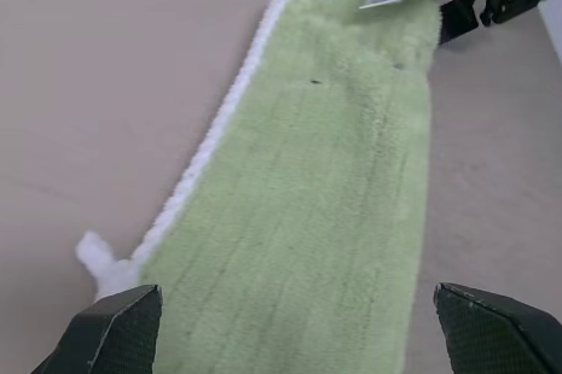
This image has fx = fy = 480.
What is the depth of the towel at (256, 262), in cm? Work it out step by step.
True size ≈ 14.0 cm
Edges: (77, 249), (416, 275)
Size in pixels = sqrt((416 - 77)^2 + (275 - 249)^2) = 340 px
Distance = focal length * true size / size in pixels = 480 * 14.0 / 340 = 19.8 cm
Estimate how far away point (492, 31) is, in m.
0.347
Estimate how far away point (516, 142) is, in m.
0.274
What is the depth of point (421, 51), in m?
0.307
